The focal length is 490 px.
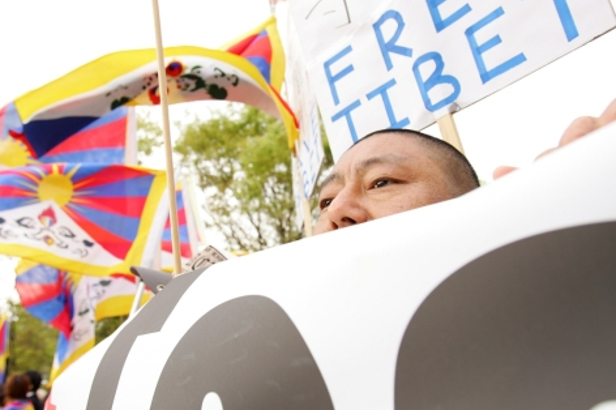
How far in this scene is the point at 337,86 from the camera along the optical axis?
2281 mm

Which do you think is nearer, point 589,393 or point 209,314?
point 589,393

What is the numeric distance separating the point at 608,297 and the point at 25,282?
22.9ft

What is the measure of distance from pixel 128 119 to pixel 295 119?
2.38 m

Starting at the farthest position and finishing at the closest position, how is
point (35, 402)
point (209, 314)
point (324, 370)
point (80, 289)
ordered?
point (80, 289)
point (35, 402)
point (209, 314)
point (324, 370)

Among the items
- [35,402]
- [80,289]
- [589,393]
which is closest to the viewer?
[589,393]

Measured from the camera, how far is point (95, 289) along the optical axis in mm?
6168

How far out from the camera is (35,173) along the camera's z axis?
439cm

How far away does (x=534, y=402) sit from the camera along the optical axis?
0.52 meters

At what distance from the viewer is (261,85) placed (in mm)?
4148

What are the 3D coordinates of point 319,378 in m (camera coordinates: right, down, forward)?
(0.01, 0.23, 0.63)

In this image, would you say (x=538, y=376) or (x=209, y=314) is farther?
(x=209, y=314)

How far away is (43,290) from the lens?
6.17m

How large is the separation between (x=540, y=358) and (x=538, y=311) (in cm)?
5

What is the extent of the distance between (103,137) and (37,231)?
149 cm

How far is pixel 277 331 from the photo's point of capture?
0.70m

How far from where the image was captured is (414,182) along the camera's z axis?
1.46 m

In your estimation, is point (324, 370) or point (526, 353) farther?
point (324, 370)

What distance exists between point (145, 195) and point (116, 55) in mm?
1381

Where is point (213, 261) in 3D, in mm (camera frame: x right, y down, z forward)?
(-230, 138, 1168)

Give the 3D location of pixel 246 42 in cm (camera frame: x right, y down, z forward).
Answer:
(-62, -162, 488)

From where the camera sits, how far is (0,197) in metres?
4.21

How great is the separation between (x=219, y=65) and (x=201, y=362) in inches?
141
